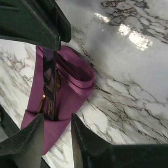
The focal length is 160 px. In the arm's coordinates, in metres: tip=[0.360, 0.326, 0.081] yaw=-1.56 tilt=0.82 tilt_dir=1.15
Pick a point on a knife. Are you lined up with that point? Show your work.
Knife: at (50, 80)
Spot straight below the gripper: (91, 95)
Gap right in the image ≈ -0.028 m
Gap up in the image ≈ 0.020 m
Image right, in the arm's axes = (cos(yaw), sin(yaw)) = (cos(-1.56), sin(-1.56)) = (0.011, -1.000)
Image up, in the arm's axes = (-sin(yaw), cos(yaw)) = (1.000, 0.011)
Move = gap right × image right + gap up × image up = -0.028 × (0.011, -1.000) + 0.020 × (1.000, 0.011) = (0.020, 0.028) m
Target = tip + move = (0.360, 0.326) + (0.020, 0.028) = (0.380, 0.354) m
Distance to move = √(0.020² + 0.028²) = 0.034 m
Lined up (within 0.02 m)? 0.034 ≥ 0.02, so no
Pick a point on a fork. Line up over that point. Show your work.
Fork: at (41, 104)
Spot straight below the gripper: (91, 95)
Gap right in the image ≈ -0.090 m
Gap up in the image ≈ -0.053 m
Image right, in the arm's axes = (cos(yaw), sin(yaw)) = (cos(-1.56), sin(-1.56)) = (0.011, -1.000)
Image up, in the arm's axes = (-sin(yaw), cos(yaw)) = (1.000, 0.011)
Move = gap right × image right + gap up × image up = -0.090 × (0.011, -1.000) + (-0.053) × (1.000, 0.011) = (-0.054, 0.089) m
Target = tip + move = (0.360, 0.326) + (-0.054, 0.089) = (0.306, 0.415) m
Distance to move = √((-0.054)² + 0.089²) = 0.104 m
Already lined up (within 0.02 m)? 0.104 ≥ 0.02, so no
